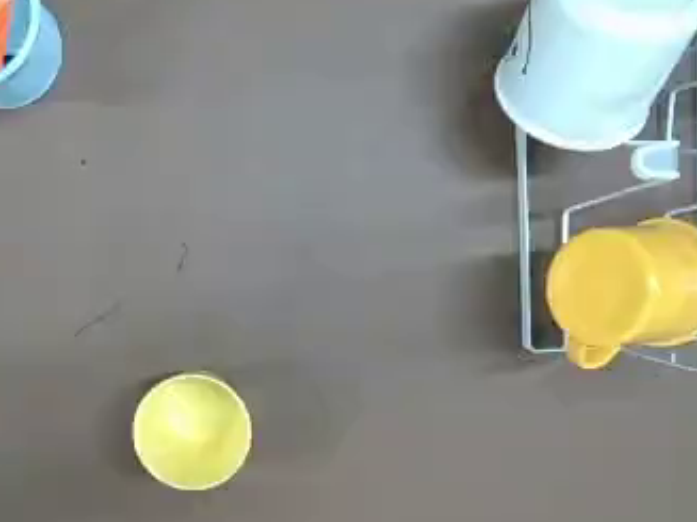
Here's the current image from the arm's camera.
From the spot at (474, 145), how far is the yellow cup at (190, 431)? 11.2 inches
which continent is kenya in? kenya is in africa.
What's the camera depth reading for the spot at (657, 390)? 25.1 inches
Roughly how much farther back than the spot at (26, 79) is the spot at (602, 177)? 3.9 inches
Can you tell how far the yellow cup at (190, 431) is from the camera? 22.6 inches
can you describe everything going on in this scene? it's a view from above of a plain grey-brown surface with a few colourful cups and containers on it. a light yellow round cup stands near the bottom left, and a blue container with something orange inside is cut off at the top left. on the right there's a white wire rack with an orange-yellow mug lying on its side and a pale blue-white cup-like container above it.
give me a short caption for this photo colourful cups and a wire rack
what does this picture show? it shows some colourful cups and a white wire rack on a grey-brown surface, seen from above.
